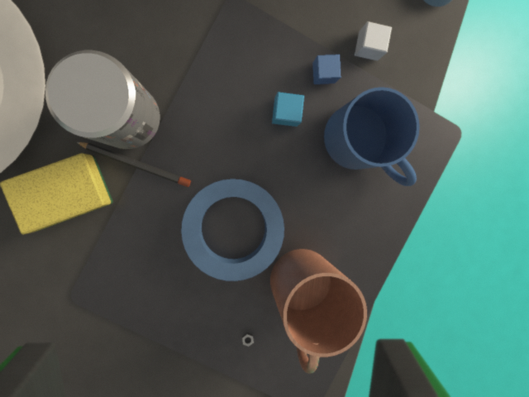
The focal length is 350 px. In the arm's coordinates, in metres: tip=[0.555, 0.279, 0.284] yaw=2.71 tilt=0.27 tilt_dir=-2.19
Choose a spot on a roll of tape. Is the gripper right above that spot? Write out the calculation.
Roll of tape: pixel (221, 263)
Going straight down, the gripper lands at: (230, 233)
Offset right in the picture ≈ -0.010 m
Offset up in the picture ≈ -0.031 m
Picture right, in the arm's axes = (cos(yaw), sin(yaw)) = (cos(2.71), sin(2.71)) = (-0.908, 0.418)
Picture up, in the arm's axes = (-sin(yaw), cos(yaw)) = (-0.418, -0.908)
Move = offset right * picture right + offset up * picture up = -0.010 * (-0.908, 0.418) + (-0.031) * (-0.418, -0.908) = (0.022, 0.024) m
Goal = tip + move = (0.555, 0.279) + (0.022, 0.024) = (0.577, 0.303) m
Length of the move = sqrt(0.022^2 + 0.024^2) = 0.033 m
Lined up (within 0.02 m)? 0.033 >= 0.02, so no
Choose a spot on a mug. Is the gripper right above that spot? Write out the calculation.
Mug: pixel (316, 306)
Going straight down, the gripper lands at: (230, 233)
Offset right in the picture ≈ 0.105 m
Offset up in the picture ≈ -0.089 m
Picture right, in the arm's axes = (cos(yaw), sin(yaw)) = (cos(2.71), sin(2.71)) = (-0.908, 0.418)
Picture up, in the arm's axes = (-sin(yaw), cos(yaw)) = (-0.418, -0.908)
Move = offset right * picture right + offset up * picture up = 0.105 * (-0.908, 0.418) + (-0.089) * (-0.418, -0.908) = (-0.058, 0.125) m
Goal = tip + move = (0.555, 0.279) + (-0.058, 0.125) = (0.497, 0.404) m
Length of the move = sqrt((-0.058)^2 + 0.125^2) = 0.138 m
Lined up (within 0.02 m)? 0.138 >= 0.02, so no
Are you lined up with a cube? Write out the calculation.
Cube: pixel (288, 109)
Going straight down, the gripper lands at: (230, 233)
Offset right in the picture ≈ 0.066 m
Offset up in the picture ≈ 0.142 m
Picture right, in the arm's axes = (cos(yaw), sin(yaw)) = (cos(2.71), sin(2.71)) = (-0.908, 0.418)
Picture up, in the arm's axes = (-sin(yaw), cos(yaw)) = (-0.418, -0.908)
Move = offset right * picture right + offset up * picture up = 0.066 * (-0.908, 0.418) + 0.142 * (-0.418, -0.908) = (-0.119, -0.101) m
Goal = tip + move = (0.555, 0.279) + (-0.119, -0.101) = (0.436, 0.178) m
Length of the move = sqrt((-0.119)^2 + (-0.101)^2) = 0.156 m
Lined up (within 0.02 m)? 0.156 >= 0.02, so no
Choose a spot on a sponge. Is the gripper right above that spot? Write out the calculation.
Sponge: pixel (56, 193)
Going straight down, the gripper lands at: (230, 233)
Offset right in the picture ≈ -0.184 m
Offset up in the picture ≈ 0.050 m
Picture right, in the arm's axes = (cos(yaw), sin(yaw)) = (cos(2.71), sin(2.71)) = (-0.908, 0.418)
Picture up, in the arm's axes = (-sin(yaw), cos(yaw)) = (-0.418, -0.908)
Move = offset right * picture right + offset up * picture up = -0.184 * (-0.908, 0.418) + 0.050 * (-0.418, -0.908) = (0.146, -0.122) m
Goal = tip + move = (0.555, 0.279) + (0.146, -0.122) = (0.701, 0.157) m
Length of the move = sqrt(0.146^2 + (-0.122)^2) = 0.190 m
Lined up (within 0.02 m)? 0.190 >= 0.02, so no
